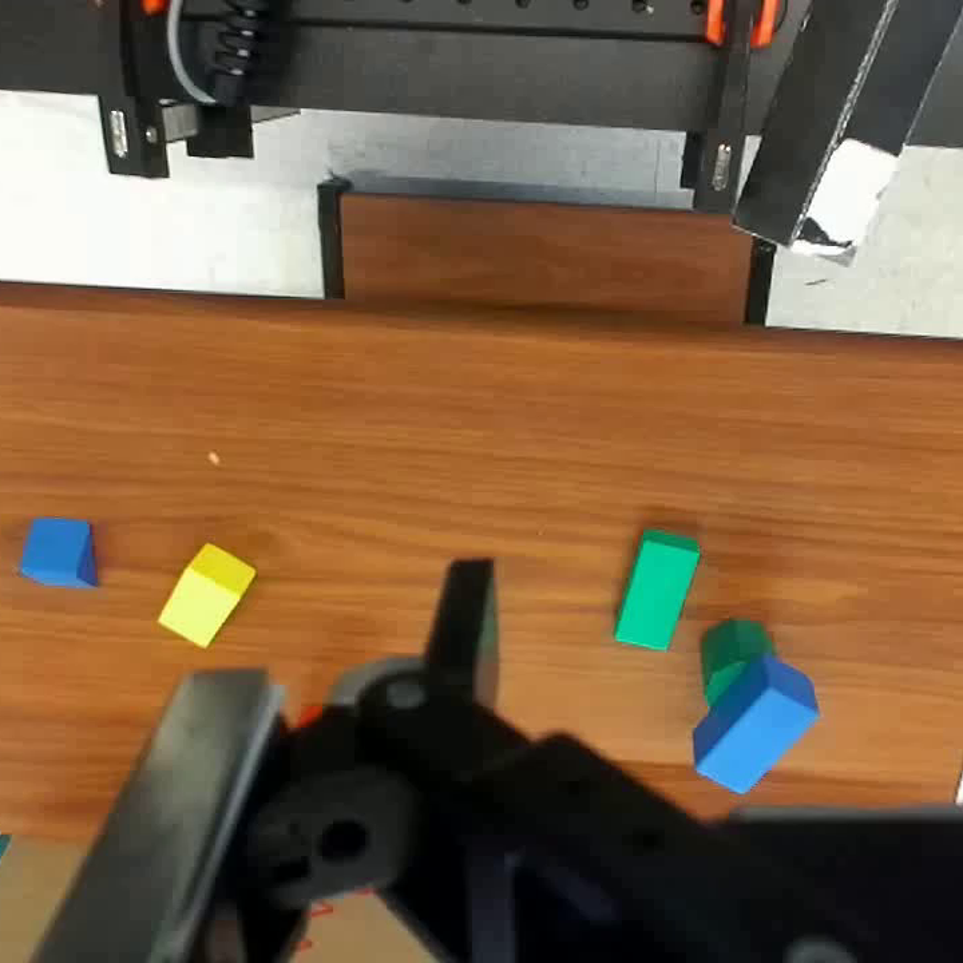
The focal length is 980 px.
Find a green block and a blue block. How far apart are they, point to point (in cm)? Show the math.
Green block: pixel (669, 553), depth ≈ 48.6 cm
Blue block: pixel (764, 713), depth ≈ 45.7 cm
Offset across the image ≈ 8.4 cm
Depth offset = 48.6 − 45.7 = 2.9 cm
Straight-line distance = √(offset across the image² + depth offset²) = √(8.4² + 2.9²) = 8.9 cm
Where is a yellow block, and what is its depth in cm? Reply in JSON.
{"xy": [217, 577], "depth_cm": 49.7}
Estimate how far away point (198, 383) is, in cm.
46.9
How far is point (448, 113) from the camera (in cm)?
44.8
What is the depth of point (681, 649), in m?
0.525
